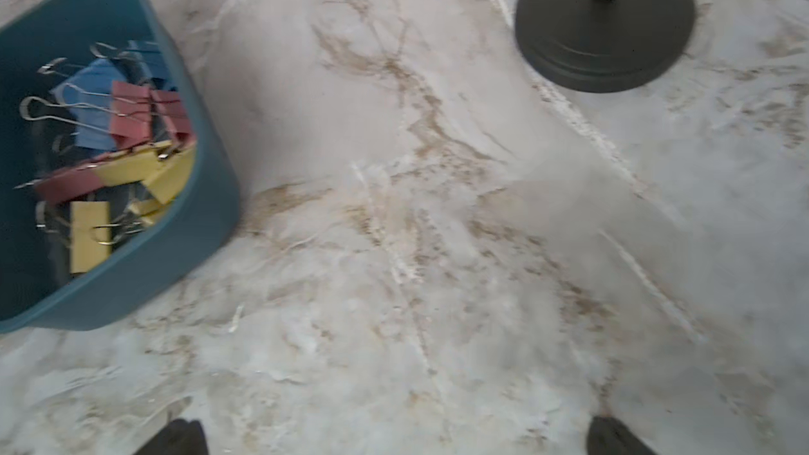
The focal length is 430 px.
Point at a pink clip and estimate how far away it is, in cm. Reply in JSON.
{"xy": [132, 111], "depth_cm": 32.4}
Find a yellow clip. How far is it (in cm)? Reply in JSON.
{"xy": [89, 213], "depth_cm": 31.0}
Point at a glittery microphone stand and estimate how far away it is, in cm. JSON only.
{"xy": [604, 6], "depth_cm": 27.8}
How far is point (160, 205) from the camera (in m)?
0.30
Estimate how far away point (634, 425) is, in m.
0.20
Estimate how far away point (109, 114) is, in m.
0.33
